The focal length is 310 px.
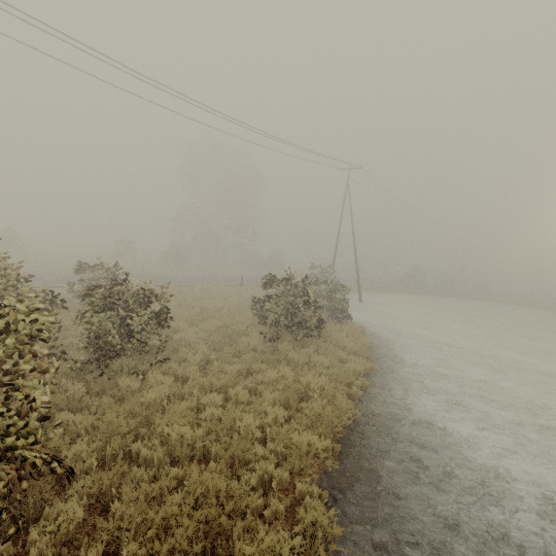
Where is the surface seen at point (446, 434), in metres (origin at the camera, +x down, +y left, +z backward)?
(3.71, -3.99, -7.14)

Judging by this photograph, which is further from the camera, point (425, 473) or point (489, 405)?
point (489, 405)

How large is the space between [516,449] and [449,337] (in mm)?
12121

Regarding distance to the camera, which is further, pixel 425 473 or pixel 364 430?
pixel 364 430

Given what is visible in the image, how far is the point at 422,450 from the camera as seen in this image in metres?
6.41

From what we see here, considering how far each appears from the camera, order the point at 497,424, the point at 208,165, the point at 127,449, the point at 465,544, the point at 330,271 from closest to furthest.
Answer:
the point at 465,544 → the point at 127,449 → the point at 497,424 → the point at 330,271 → the point at 208,165

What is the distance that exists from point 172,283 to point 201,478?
71.0 feet

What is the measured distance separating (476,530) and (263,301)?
29.3ft

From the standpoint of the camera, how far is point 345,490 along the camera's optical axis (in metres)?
5.04

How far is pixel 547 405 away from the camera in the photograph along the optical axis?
9.65 metres

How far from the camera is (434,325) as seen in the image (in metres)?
21.8

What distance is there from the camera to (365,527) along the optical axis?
4383mm

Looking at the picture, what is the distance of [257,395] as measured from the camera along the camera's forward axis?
308 inches

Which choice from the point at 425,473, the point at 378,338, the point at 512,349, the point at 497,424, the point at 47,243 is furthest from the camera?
the point at 47,243

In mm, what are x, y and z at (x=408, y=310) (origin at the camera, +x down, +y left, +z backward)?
(2929, -11682, -27329)

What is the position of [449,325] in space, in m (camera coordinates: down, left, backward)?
(3.50, -12.69, -22.51)

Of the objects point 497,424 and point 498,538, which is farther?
point 497,424

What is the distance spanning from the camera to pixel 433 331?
19170 millimetres

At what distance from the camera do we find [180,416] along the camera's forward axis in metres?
5.83

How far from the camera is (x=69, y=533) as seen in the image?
373cm

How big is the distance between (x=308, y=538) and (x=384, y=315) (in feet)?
68.2
